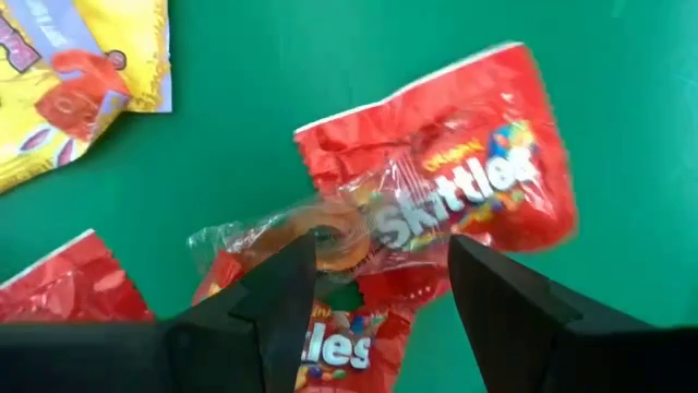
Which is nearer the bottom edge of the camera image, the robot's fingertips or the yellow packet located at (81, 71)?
The robot's fingertips are nearer the bottom of the camera image than the yellow packet located at (81, 71).
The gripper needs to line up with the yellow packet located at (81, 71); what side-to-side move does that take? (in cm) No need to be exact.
Just about 8 cm left.
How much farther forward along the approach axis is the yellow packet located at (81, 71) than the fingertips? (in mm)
6 mm ahead.
